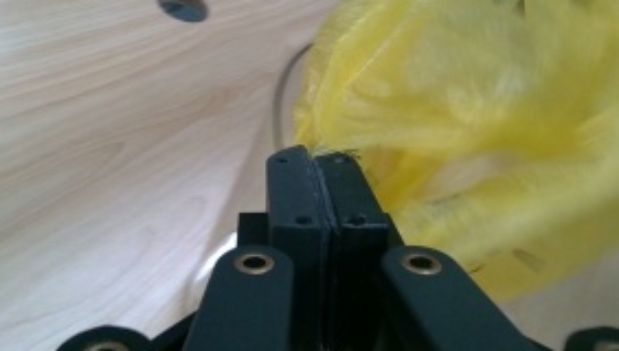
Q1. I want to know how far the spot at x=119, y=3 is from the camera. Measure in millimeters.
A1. The z-distance from the camera to the spot at x=119, y=3 is 384 mm.

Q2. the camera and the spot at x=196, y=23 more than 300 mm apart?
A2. Yes.

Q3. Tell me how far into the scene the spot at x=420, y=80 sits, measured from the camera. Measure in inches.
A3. The z-distance from the camera to the spot at x=420, y=80 is 5.9 in.

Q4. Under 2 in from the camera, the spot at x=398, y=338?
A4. No.

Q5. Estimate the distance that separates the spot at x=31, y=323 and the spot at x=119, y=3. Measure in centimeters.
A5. Straight-line distance, the spot at x=31, y=323 to the spot at x=119, y=3: 27.3 cm.

